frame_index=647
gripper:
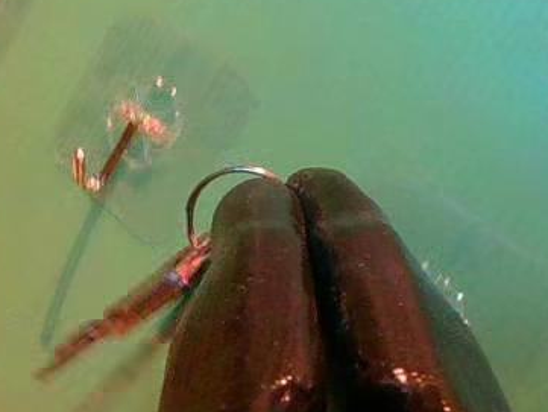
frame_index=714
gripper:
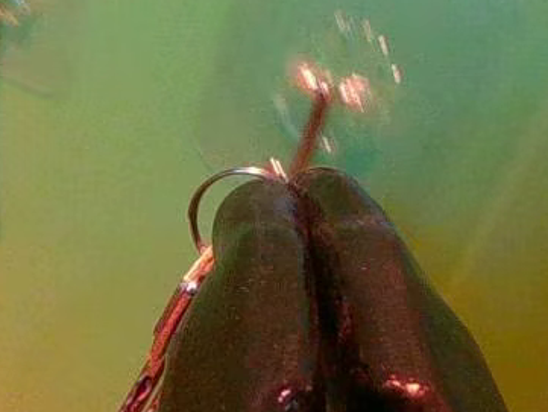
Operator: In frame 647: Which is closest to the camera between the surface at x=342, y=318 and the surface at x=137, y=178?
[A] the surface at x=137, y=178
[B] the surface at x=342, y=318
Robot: B
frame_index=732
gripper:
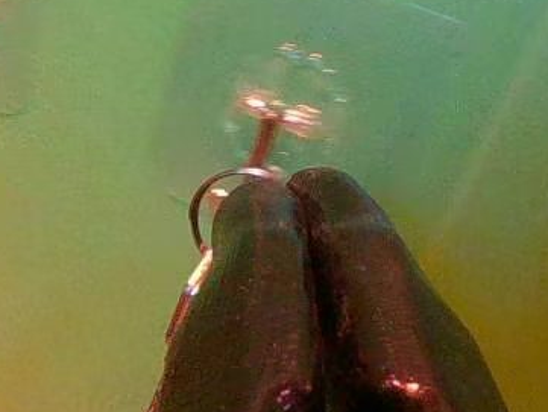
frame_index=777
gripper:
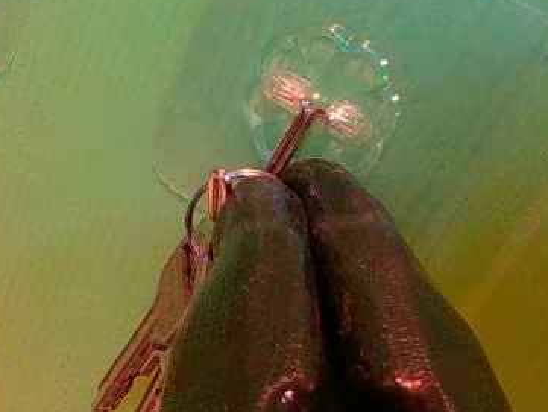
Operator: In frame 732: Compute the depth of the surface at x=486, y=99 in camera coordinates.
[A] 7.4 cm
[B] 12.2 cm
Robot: B
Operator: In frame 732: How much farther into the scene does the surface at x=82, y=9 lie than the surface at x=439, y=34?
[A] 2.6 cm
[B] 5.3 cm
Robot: A
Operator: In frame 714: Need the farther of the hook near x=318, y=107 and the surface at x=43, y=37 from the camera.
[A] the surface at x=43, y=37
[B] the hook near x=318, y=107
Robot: A
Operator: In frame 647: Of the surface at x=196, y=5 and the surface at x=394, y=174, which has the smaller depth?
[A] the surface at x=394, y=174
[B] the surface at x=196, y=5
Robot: A
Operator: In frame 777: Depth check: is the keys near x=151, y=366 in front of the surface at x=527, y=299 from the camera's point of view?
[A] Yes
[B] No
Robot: B
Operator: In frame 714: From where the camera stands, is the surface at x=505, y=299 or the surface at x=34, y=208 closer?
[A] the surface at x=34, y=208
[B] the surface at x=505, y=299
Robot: B
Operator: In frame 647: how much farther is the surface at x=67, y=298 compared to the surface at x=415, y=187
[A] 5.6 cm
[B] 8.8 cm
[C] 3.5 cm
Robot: C
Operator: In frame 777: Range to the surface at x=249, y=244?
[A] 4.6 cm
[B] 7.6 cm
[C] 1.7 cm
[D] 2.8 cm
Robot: B
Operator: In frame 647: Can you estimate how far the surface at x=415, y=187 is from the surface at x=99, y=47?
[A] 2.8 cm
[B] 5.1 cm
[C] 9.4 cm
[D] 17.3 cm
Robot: C
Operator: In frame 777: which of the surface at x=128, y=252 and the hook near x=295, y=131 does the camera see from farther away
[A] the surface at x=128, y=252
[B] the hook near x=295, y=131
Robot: A
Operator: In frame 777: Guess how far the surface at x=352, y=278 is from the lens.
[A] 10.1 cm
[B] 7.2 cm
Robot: B
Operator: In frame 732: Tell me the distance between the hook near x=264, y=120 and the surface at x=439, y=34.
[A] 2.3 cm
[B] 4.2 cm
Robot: B
